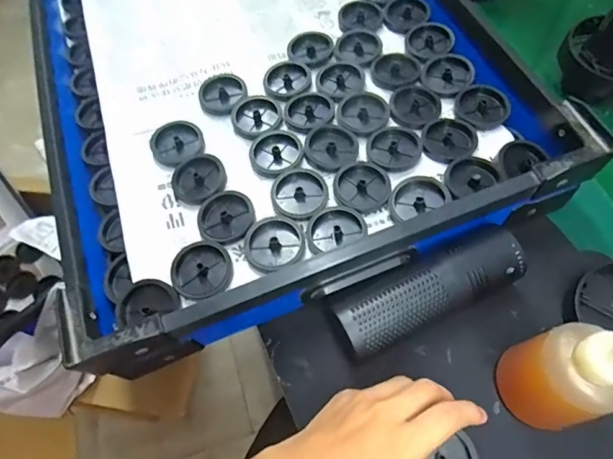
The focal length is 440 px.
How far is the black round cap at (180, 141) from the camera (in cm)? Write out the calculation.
Endpoints: (152, 154), (200, 129)
Physical span ≈ 5.6 cm
Span in pixels = √((200 − 152)² + (154 − 129)²) = 54 px
Distance from the camera = focal length × physical span / span in pixels = 440 × 5.6 / 54 = 45.6 cm
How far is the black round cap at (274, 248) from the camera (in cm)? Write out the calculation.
Endpoints: (243, 245), (305, 245)
Physical span ≈ 5.6 cm
Span in pixels = 305 − 243 = 62 px
Distance from the camera = focal length × physical span / span in pixels = 440 × 5.6 / 62 = 39.7 cm
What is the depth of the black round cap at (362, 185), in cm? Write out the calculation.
Endpoints: (333, 188), (391, 188)
Physical span ≈ 5.4 cm
Span in pixels = 391 − 333 = 58 px
Distance from the camera = focal length × physical span / span in pixels = 440 × 5.4 / 58 = 41.0 cm
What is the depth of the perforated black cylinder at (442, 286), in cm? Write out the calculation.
Endpoints: (345, 334), (519, 243)
Physical span ≈ 16.5 cm
Span in pixels = √((519 − 345)² + (334 − 243)²) = 196 px
Distance from the camera = focal length × physical span / span in pixels = 440 × 16.5 / 196 = 37.0 cm
